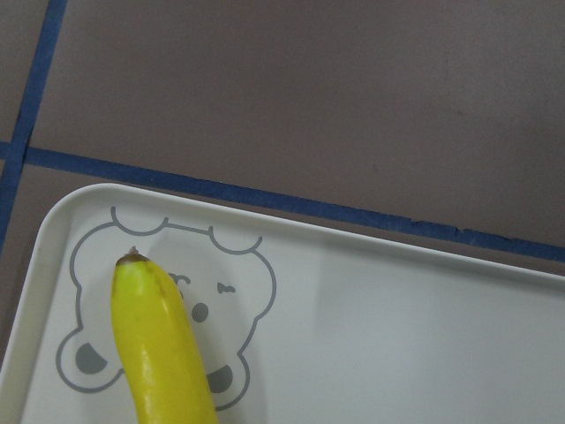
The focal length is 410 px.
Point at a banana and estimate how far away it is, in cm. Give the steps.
Pixel: (155, 342)
Edges: (118, 352), (190, 331)
Apparent span = sqrt((190 - 118)**2 + (352 - 331)**2) = 75 px
Actual span ~ 3.4 cm
Distance = focal length * actual span / apparent span = 410 * 3.4 / 75 = 18.6 cm
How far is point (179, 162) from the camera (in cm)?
24.0
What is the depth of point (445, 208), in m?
0.262
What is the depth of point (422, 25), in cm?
27.5
